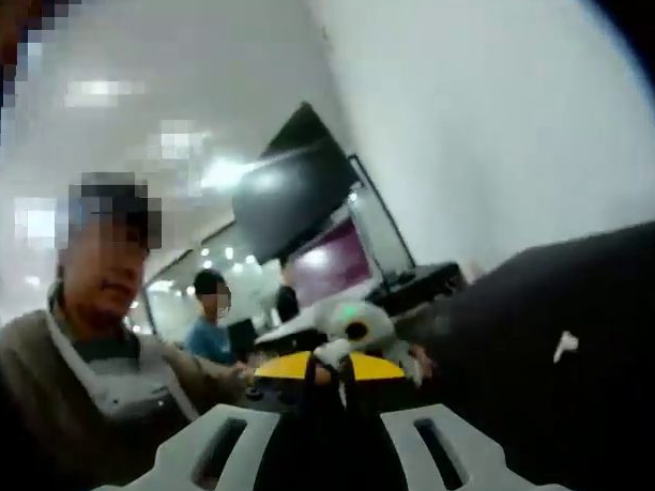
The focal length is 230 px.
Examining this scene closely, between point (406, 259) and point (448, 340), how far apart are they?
209.7 centimetres

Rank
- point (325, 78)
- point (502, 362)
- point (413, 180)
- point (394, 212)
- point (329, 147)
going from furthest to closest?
point (394, 212) → point (325, 78) → point (413, 180) → point (329, 147) → point (502, 362)

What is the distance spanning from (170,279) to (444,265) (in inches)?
161.59

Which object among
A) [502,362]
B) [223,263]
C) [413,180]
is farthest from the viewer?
[223,263]

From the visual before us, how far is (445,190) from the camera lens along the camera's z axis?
0.919m

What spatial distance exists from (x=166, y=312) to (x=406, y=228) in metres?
4.129

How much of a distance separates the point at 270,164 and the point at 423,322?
2.403ft

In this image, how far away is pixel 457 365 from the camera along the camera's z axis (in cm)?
21.2

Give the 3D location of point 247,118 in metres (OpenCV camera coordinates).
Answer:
(-0.711, -1.136, 1.700)

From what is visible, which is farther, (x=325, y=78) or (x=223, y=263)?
(x=223, y=263)

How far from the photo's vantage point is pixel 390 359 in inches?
8.69

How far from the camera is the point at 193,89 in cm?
123.2

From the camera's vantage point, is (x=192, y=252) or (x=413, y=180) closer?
(x=413, y=180)

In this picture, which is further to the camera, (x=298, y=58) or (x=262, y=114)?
(x=262, y=114)

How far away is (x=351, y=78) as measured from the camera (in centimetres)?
118.0

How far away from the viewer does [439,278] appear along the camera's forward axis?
1137mm

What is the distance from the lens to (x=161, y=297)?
3302 mm

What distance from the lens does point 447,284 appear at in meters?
1.126

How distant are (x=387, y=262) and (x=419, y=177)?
4.437ft

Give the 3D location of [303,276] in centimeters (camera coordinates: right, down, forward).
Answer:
(-9.1, 11.7, 84.7)

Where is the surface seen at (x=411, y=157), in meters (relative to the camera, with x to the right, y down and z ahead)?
(0.453, -0.478, 1.105)

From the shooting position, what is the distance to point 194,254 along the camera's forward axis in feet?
10.787

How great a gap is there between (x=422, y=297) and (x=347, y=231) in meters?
0.706
